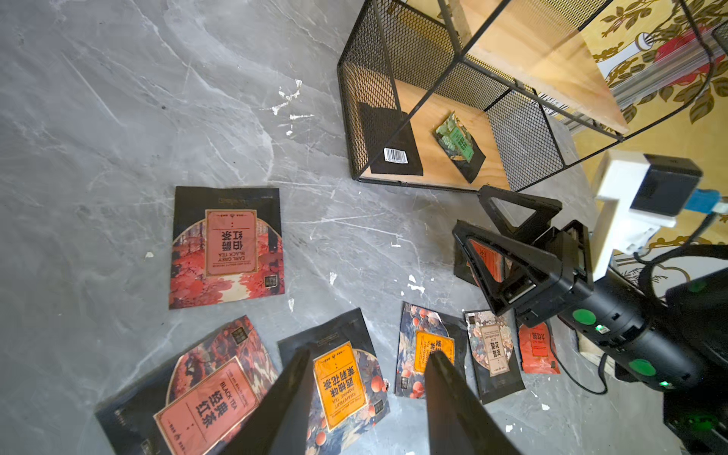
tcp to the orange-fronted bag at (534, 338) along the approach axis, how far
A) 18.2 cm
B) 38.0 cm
A
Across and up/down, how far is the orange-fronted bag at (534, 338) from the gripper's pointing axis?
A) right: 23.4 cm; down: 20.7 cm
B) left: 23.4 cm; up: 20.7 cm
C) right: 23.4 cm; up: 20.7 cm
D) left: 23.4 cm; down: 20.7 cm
A
